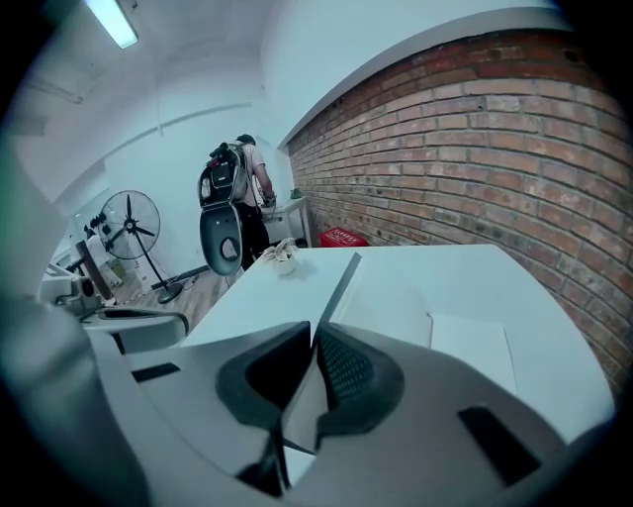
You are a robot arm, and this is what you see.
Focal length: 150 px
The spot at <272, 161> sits 178.4 cm from the camera.
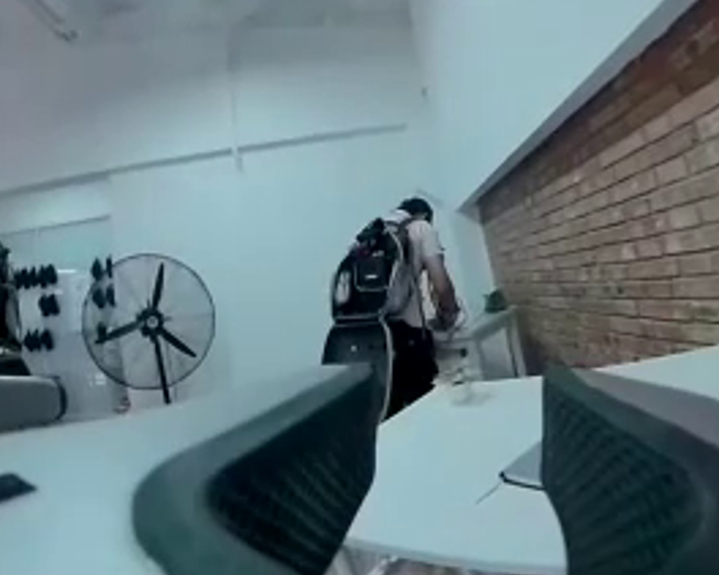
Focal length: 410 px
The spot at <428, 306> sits 190.0 cm from the camera.
